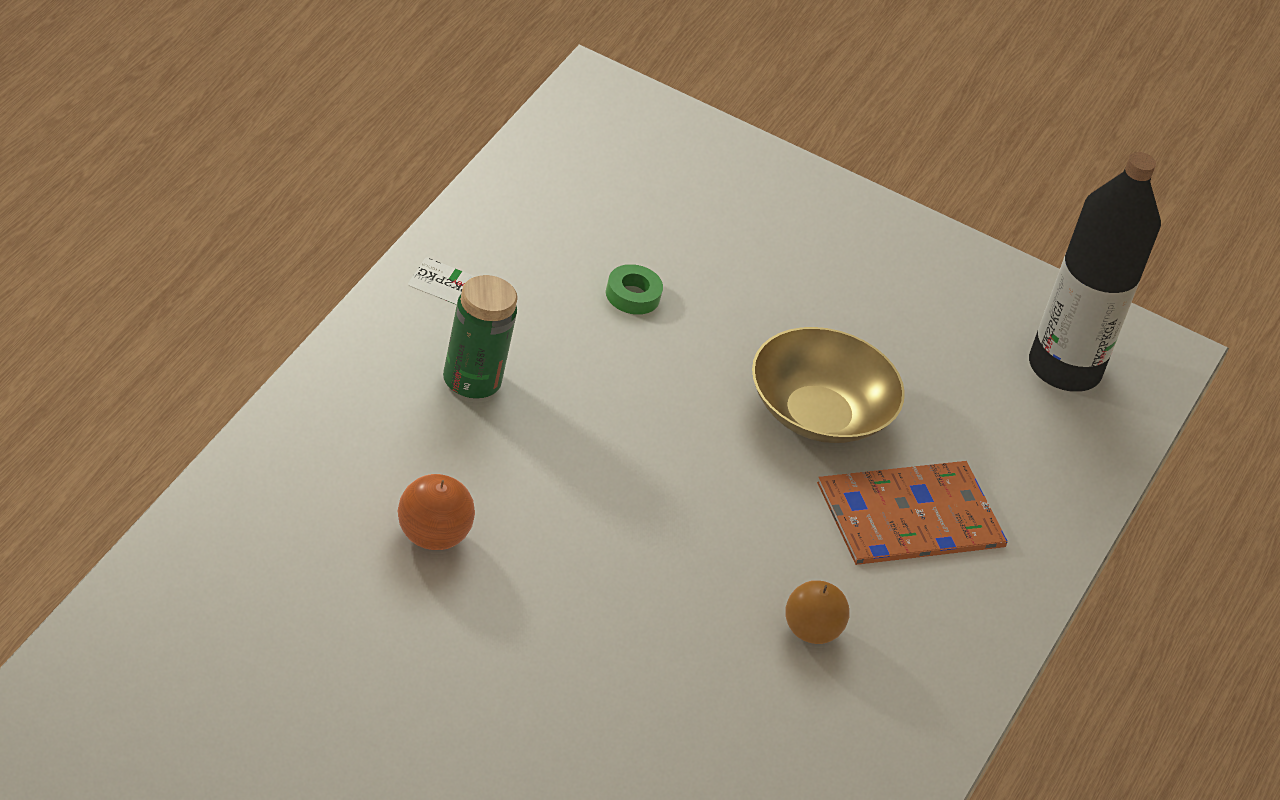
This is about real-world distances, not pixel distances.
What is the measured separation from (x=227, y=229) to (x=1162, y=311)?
148.2 centimetres

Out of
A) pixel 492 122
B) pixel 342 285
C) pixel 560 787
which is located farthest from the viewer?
pixel 492 122

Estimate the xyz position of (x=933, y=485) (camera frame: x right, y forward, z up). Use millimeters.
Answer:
(320, 3699, -93)

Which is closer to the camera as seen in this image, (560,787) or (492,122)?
(560,787)

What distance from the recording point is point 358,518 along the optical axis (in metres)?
3.520

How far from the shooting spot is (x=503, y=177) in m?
3.948

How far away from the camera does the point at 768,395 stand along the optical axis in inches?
147.34

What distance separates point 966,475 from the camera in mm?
3720

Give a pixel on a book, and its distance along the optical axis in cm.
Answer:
(911,512), 366.3 cm

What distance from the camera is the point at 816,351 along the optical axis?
3794 millimetres

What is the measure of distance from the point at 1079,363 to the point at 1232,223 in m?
1.826

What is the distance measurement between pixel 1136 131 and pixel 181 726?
284.8 centimetres

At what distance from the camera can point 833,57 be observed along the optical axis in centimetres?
569.8

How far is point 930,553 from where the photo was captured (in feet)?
11.912

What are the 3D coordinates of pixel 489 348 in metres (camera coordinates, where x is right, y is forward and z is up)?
(-0.161, 3.619, 0.055)

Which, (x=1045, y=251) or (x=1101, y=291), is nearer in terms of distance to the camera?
(x=1101, y=291)

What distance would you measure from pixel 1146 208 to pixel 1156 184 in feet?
6.376

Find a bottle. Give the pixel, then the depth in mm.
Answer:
(1098, 279), 3747 mm

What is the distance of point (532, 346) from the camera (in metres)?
3.753
